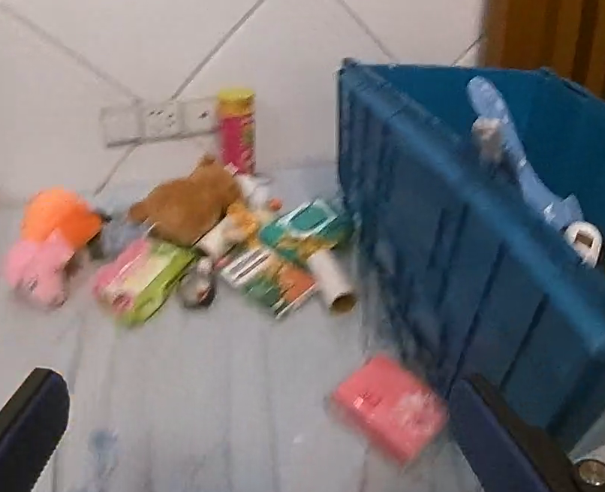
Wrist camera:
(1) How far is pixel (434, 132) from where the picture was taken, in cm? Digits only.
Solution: 44.4
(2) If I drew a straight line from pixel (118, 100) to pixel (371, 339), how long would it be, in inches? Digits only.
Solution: 25.5
